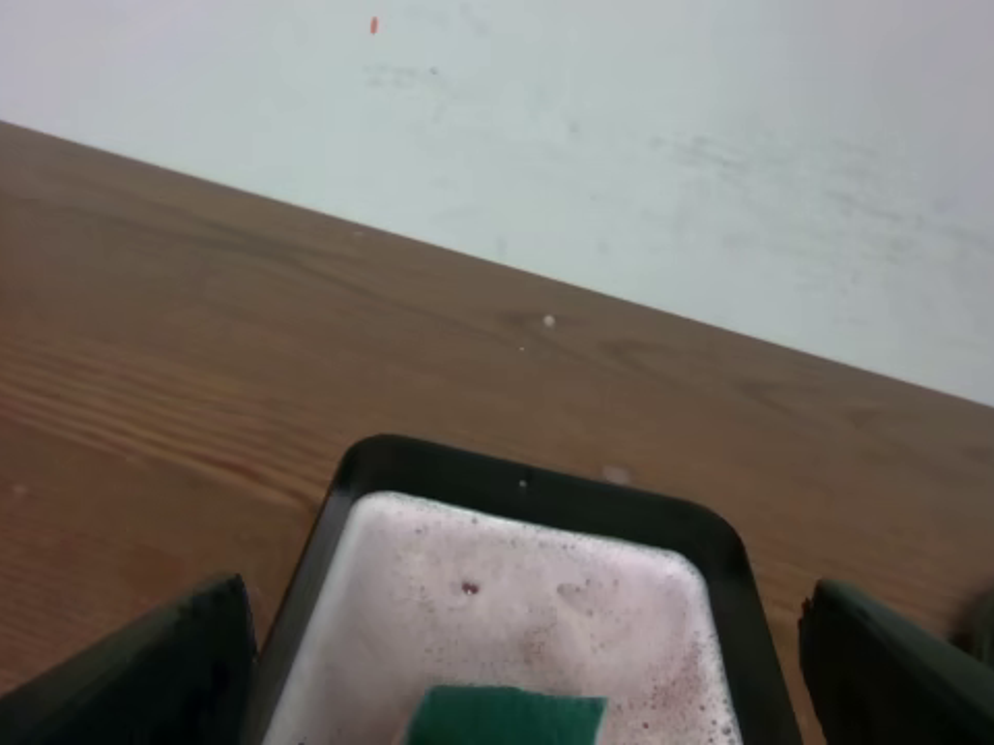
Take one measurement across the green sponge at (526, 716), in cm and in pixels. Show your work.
Real size ≈ 6.3 cm
Endpoints: (415, 716), (601, 716)
Size in pixels = 601 - 415 = 186 px
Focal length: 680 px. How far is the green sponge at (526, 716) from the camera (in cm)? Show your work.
Depth = focal length · real size / size in pixels = 680 · 6.3 / 186 = 23.0 cm
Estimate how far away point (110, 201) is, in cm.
51.5
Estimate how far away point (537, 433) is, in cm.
41.1
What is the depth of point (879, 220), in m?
0.56
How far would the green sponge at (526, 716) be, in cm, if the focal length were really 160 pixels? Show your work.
Depth = focal length · real size / size in pixels = 160 · 6.3 / 186 = 5.4 cm
